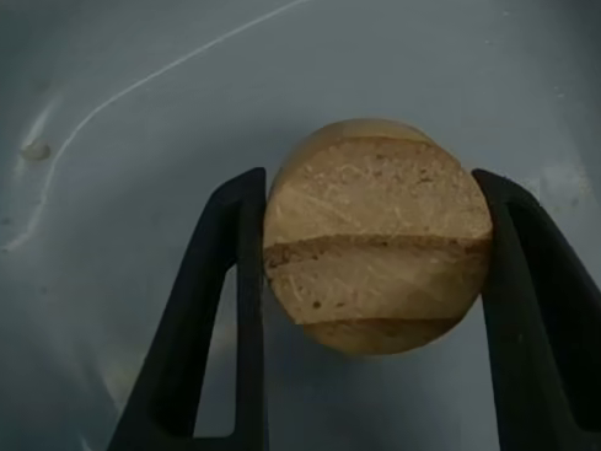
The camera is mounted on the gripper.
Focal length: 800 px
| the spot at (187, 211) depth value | 0.16 m |
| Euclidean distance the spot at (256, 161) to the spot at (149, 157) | 0.02 m |
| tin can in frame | N |
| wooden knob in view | Y |
